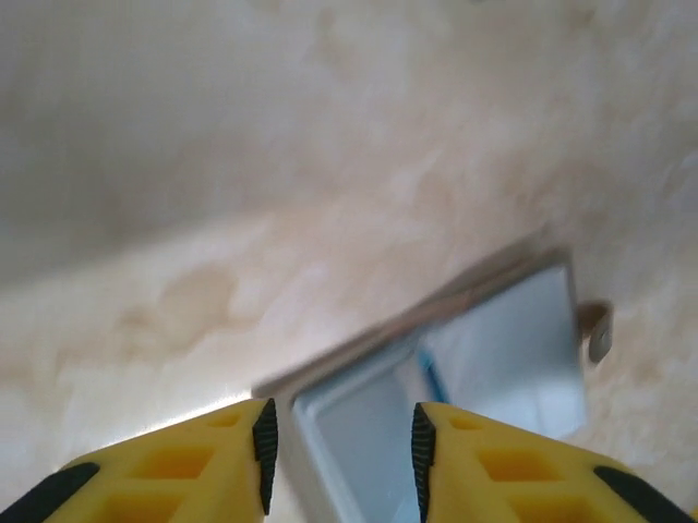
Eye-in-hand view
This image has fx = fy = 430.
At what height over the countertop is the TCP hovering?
2.8 inches

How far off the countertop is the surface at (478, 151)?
0.0 inches

